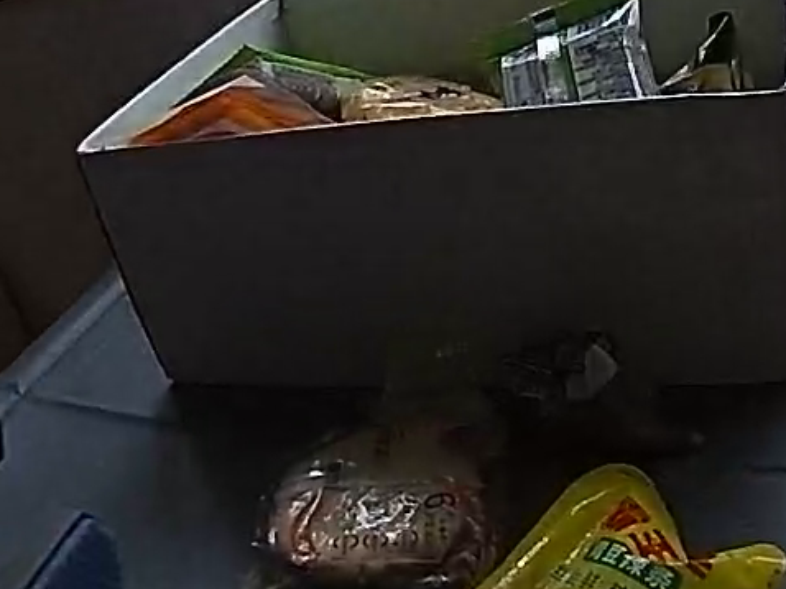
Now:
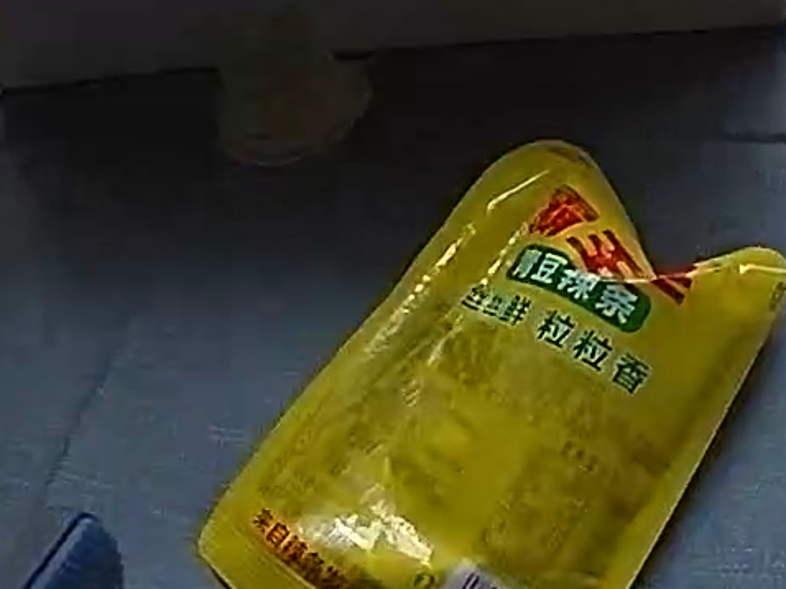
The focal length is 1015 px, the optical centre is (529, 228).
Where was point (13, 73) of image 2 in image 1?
[188, 370]
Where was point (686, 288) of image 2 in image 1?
[709, 570]
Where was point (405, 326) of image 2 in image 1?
out of view
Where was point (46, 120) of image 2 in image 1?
[215, 412]
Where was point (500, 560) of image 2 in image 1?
out of view
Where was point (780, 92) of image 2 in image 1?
out of view
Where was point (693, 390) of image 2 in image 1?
out of view
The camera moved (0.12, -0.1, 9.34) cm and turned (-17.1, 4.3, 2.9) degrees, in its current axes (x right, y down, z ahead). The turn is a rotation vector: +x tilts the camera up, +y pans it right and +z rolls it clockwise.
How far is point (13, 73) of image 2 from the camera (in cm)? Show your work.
Same point in image 1: (188, 370)
Lens distortion: too large to triangulate
Estimated depth ≈ 33.7 cm
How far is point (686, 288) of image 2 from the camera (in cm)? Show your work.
Same point in image 1: (709, 570)
Lens distortion: too large to triangulate
Estimated depth ≈ 20.2 cm
